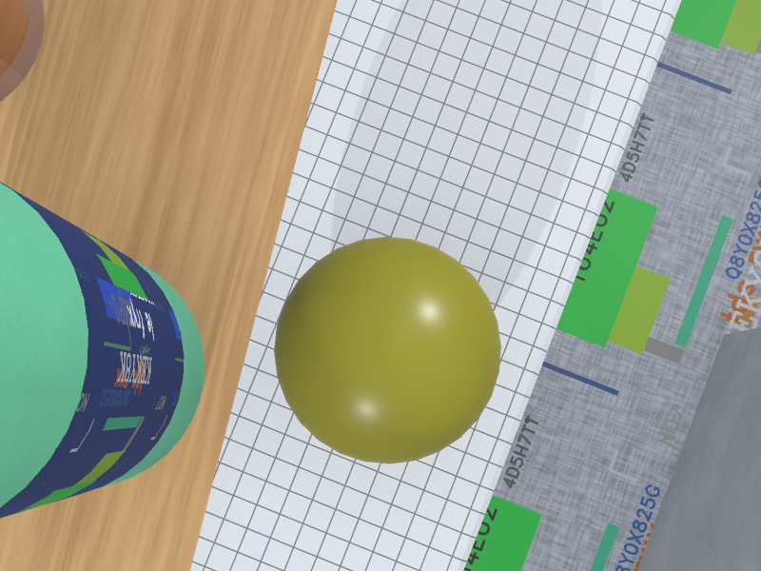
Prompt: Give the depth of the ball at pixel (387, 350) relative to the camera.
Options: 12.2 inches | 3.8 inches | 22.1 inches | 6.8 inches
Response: 12.2 inches

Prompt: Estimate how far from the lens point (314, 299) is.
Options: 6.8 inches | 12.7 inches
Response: 12.7 inches

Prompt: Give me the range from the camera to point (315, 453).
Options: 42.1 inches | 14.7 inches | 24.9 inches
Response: 14.7 inches

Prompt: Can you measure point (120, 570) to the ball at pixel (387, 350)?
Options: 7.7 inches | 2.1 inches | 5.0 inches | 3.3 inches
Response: 5.0 inches

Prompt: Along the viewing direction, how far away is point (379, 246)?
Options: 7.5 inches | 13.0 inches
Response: 13.0 inches

